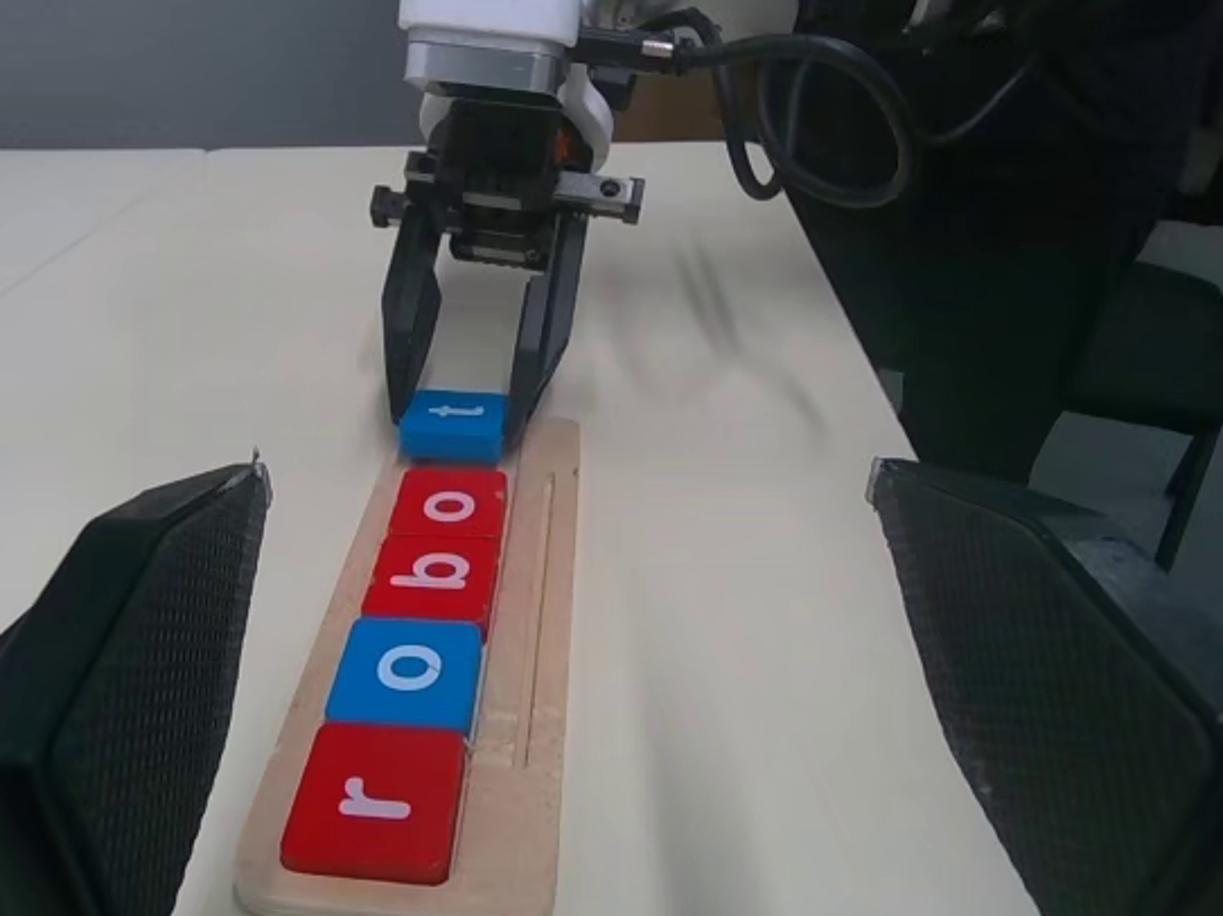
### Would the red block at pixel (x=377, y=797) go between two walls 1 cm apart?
No

